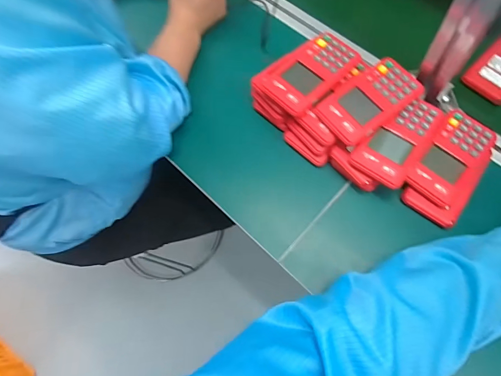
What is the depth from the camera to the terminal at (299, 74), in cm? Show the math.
Edge pixels: (270, 99), (347, 44)
Actual size parallel to the image plane ≈ 12.9 cm
Size in the image = √((347 - 270)² + (99 - 44)²) = 95 px
Focal length ≈ 330 px
Distance = focal length × actual size / size in the image = 330 × 12.9 / 95 = 44.8 cm
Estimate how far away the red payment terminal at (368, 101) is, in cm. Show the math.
Edge pixels: (329, 130), (408, 71)
Actual size parallel to the image plane ≈ 12.5 cm
Size in the image = √((408 - 329)² + (130 - 71)²) = 99 px
Distance = focal length × actual size / size in the image = 330 × 12.5 / 99 = 41.7 cm
